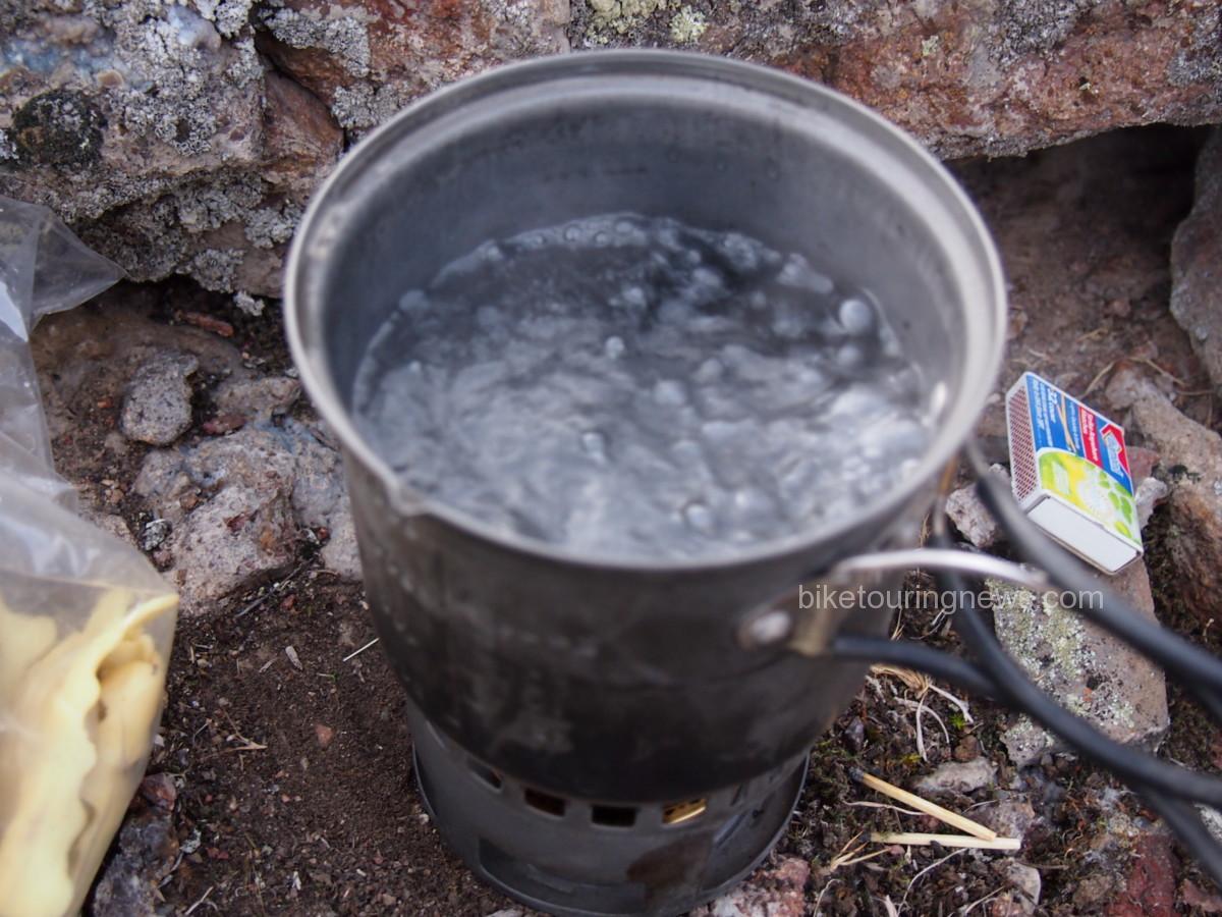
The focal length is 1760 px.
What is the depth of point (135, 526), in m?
0.450
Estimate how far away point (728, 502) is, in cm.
31.7
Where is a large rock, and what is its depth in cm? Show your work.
Location: (1081, 665)
Edge pixels: (996, 582), (1155, 741)
Apparent size = √((1155 - 996)² + (741 - 582)²) = 225 px
Actual size ≈ 5.7 cm
Distance from the camera = focal length × actual size / apparent size = 1760 × 5.7 / 225 = 44.6 cm
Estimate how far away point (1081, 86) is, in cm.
47.1
